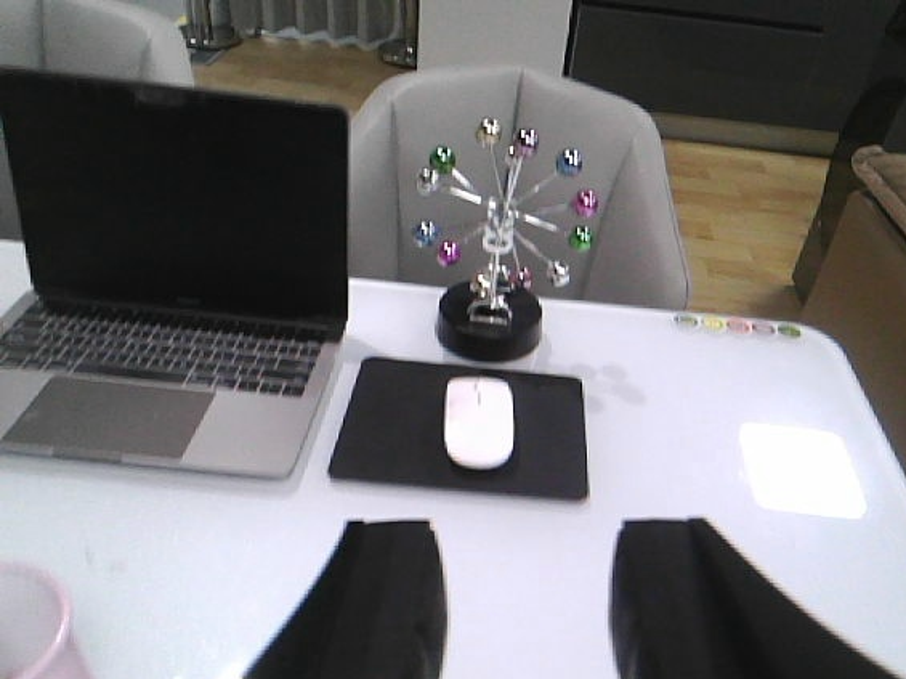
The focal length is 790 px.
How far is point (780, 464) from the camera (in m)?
0.679
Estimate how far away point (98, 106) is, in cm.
67.3
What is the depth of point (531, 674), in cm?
50.5
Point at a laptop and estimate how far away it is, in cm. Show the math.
Location: (172, 337)
Opposite edges: (147, 465), (184, 88)
Size in the image = √((184 - 147)² + (465 - 88)²) = 379 px
Real size ≈ 31.4 cm
Depth = focal length × real size / size in the image = 790 × 31.4 / 379 = 65.5 cm
